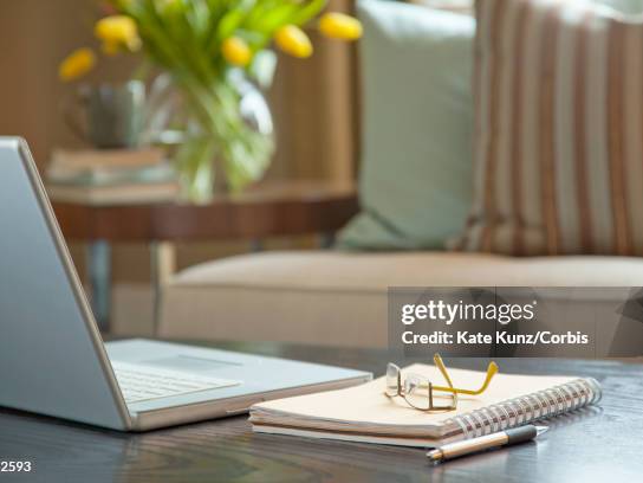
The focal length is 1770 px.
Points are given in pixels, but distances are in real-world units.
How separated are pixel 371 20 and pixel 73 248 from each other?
238 cm

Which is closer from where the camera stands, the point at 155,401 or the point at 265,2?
the point at 155,401

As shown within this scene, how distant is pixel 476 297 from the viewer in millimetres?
1339

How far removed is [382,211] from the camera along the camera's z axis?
3.31 m

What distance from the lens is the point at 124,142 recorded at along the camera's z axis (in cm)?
363

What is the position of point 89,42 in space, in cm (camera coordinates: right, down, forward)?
(-70, -60, 536)

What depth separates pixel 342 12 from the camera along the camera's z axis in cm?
470

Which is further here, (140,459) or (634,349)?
(634,349)

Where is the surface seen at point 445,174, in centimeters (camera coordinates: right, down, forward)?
(23, -12, 327)

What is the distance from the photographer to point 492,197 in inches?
122

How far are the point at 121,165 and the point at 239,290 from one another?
629mm

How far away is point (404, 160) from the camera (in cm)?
331

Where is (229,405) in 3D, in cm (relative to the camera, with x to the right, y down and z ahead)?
(-7, 12, 132)

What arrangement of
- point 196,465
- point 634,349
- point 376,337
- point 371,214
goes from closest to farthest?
point 196,465 < point 634,349 < point 376,337 < point 371,214

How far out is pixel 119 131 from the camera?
11.9 ft

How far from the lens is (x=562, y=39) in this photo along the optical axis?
9.95 ft

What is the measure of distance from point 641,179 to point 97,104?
4.04 feet

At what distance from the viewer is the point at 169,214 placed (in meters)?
3.30

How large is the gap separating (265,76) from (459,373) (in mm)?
2417

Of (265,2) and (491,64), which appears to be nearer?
(491,64)

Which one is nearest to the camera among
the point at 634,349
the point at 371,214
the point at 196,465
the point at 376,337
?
the point at 196,465

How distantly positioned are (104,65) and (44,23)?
0.72 feet

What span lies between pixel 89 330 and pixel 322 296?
167cm
